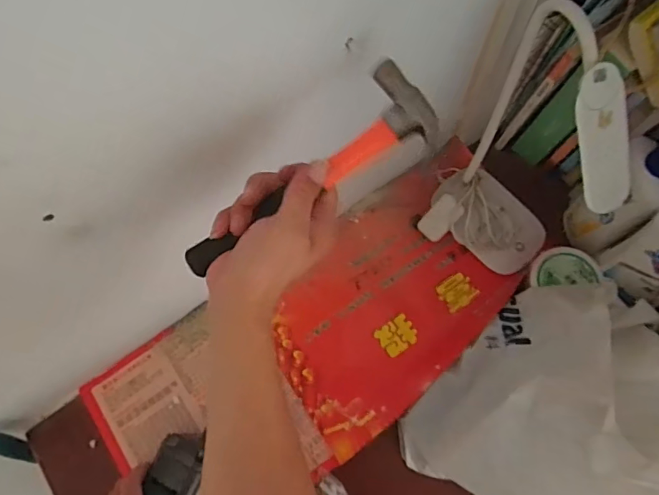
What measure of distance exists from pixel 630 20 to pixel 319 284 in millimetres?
481

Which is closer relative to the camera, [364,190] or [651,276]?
[651,276]

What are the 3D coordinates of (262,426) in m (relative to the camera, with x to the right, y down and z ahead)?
(-0.050, 0.133, 0.364)

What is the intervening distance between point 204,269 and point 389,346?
0.35 metres

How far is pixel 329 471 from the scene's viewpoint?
0.61 metres

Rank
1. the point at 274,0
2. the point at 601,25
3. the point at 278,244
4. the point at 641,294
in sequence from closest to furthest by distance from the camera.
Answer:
the point at 278,244 → the point at 274,0 → the point at 601,25 → the point at 641,294

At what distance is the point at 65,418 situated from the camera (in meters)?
0.64

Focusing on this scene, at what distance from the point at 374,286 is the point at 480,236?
167 millimetres

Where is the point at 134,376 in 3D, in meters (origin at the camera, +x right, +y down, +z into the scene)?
(-0.261, 0.173, 0.657)

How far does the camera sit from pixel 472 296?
67.9 centimetres

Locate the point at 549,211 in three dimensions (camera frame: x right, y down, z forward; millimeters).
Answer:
(402, -65, 879)

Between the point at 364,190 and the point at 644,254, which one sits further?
the point at 364,190

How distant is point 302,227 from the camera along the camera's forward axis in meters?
0.36

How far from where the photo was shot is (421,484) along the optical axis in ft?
1.92

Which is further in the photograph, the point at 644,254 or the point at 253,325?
the point at 644,254

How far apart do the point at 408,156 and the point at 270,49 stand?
359mm

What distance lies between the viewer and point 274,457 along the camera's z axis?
362 millimetres

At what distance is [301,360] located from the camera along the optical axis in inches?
26.01

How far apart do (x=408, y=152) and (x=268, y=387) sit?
455 mm

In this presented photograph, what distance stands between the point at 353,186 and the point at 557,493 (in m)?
0.45

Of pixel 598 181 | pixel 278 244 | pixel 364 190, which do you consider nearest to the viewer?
pixel 278 244

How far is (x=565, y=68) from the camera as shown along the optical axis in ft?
1.84

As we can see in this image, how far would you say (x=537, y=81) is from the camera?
60.6 centimetres
